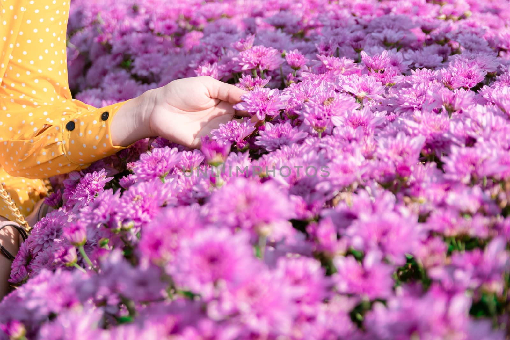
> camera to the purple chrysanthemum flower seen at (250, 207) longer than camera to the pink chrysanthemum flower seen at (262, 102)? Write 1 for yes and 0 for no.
0
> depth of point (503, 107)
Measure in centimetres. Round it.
48 cm
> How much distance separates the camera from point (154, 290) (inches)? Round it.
14 in
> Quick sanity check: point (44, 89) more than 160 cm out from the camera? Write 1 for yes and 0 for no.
0
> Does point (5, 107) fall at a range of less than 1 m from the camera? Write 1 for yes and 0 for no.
1
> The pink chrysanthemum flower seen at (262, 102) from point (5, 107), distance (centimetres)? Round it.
43 cm
